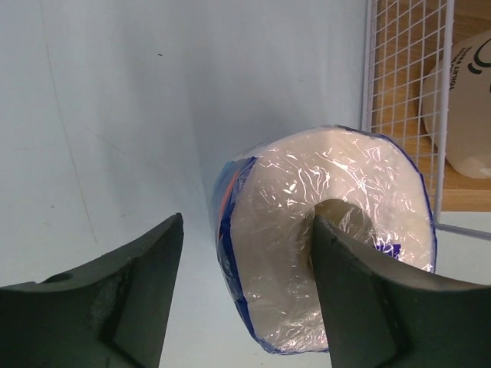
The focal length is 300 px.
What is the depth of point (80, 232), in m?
0.216
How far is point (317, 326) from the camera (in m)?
0.135
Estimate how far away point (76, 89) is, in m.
0.210
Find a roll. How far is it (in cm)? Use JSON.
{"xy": [350, 175], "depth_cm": 13.3}
